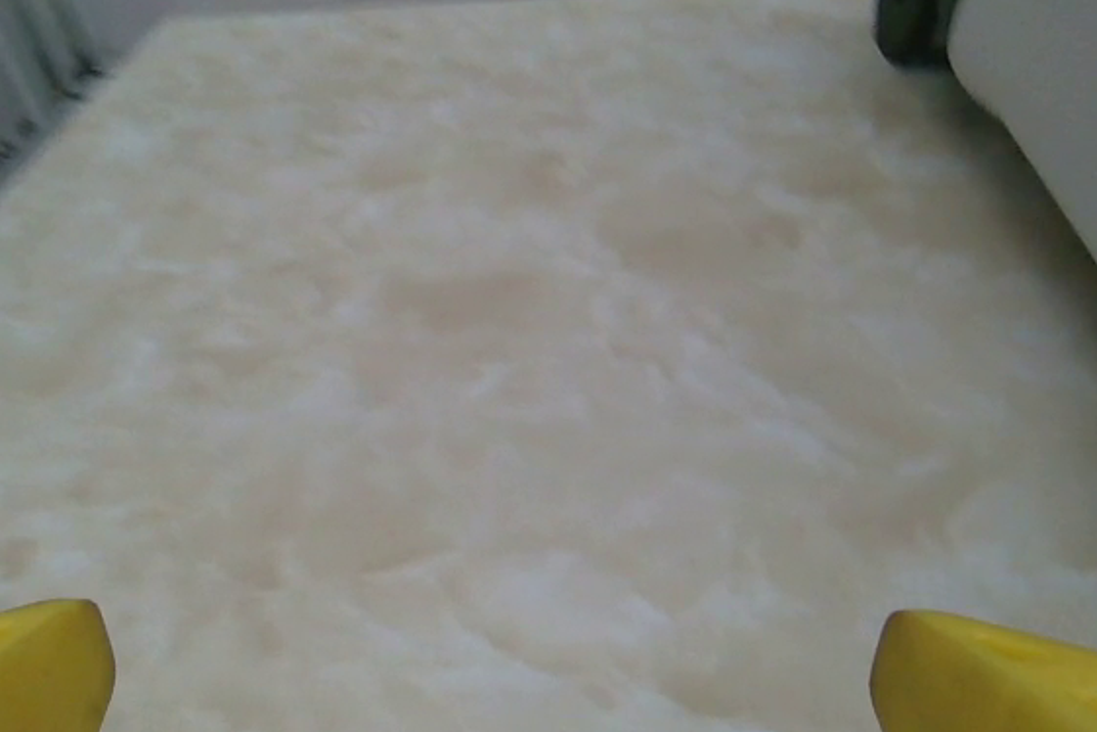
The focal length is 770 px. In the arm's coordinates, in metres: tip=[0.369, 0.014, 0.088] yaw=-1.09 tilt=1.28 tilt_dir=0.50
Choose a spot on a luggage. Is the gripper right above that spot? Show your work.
Luggage: at (1053, 45)
Going straight down, the gripper lands: below the image
Gap right in the image: about 0.163 m
Gap up in the image: about 0.181 m
Image right, in the arm's axes = (cos(yaw), sin(yaw)) = (cos(-1.09), sin(-1.09)) = (0.462, -0.887)
Image up, in the arm's axes = (-sin(yaw), cos(yaw)) = (0.887, 0.462)
Move = gap right * image right + gap up * image up = 0.163 * (0.462, -0.887) + 0.181 * (0.887, 0.462) = (0.236, -0.061) m
Target = tip + move = (0.369, 0.014) + (0.236, -0.061) = (0.605, -0.047) m
Length of the move = sqrt(0.236^2 + (-0.061)^2) = 0.244 m
Lined up (within 0.02 m)? 0.244 >= 0.02, so no
